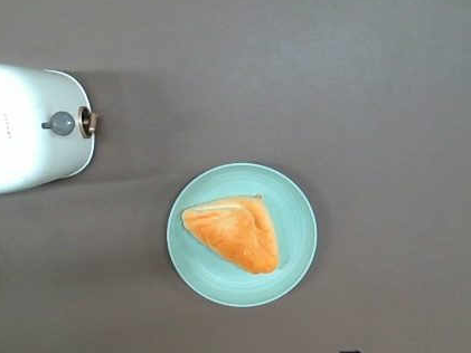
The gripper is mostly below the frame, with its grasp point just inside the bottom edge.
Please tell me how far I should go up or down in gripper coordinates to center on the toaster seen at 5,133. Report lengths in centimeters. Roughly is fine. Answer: It's 9 centimeters up in the gripper's frame.
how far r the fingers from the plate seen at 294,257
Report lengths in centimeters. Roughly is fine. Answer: Roughly 44 centimeters.
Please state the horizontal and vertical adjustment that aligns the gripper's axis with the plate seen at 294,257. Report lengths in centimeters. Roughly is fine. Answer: Move 8 centimeters to the right and 8 centimeters down.
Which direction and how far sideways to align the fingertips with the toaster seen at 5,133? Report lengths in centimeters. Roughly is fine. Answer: Approximately 22 centimeters to the left.
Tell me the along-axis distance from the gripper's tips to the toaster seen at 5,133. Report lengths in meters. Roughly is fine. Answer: 0.27 meters ahead.
